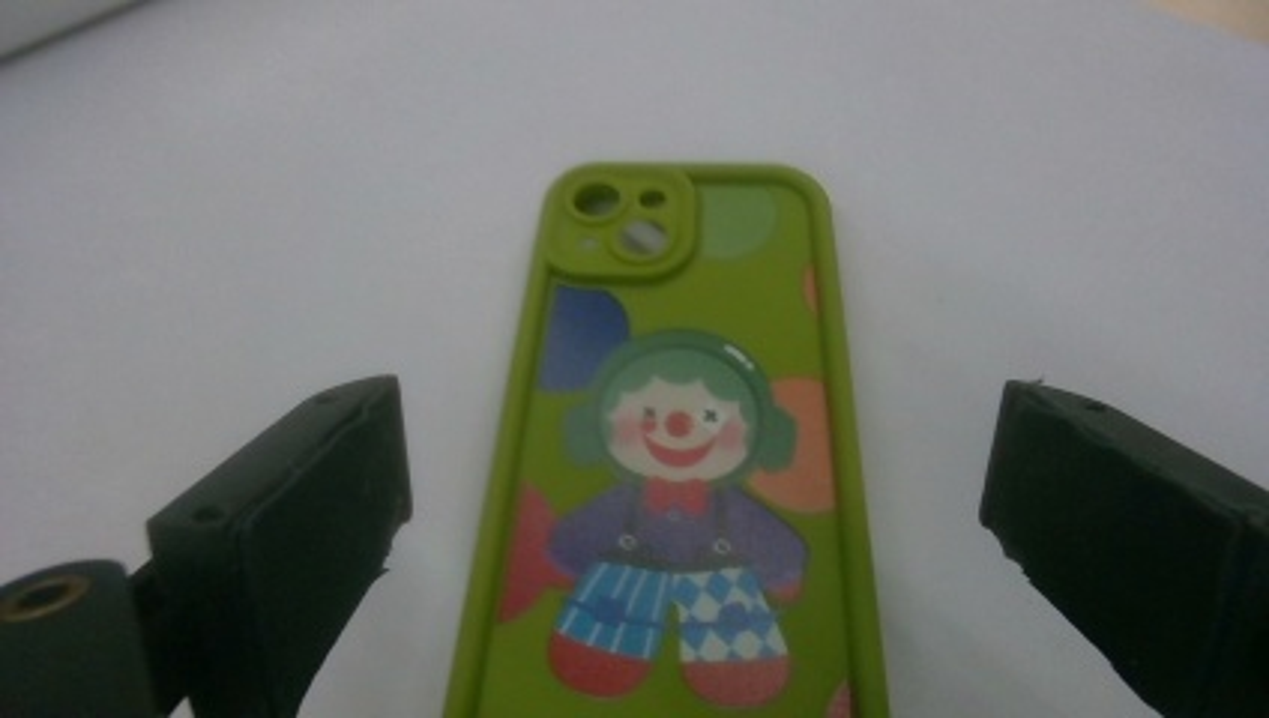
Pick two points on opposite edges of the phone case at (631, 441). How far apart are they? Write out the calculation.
True size: about 7.5 cm
Edges: (498, 441), (854, 441)
Size in the image = 854 - 498 = 356 px
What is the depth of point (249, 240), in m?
0.191
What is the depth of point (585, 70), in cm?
22.6
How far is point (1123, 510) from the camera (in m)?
0.066
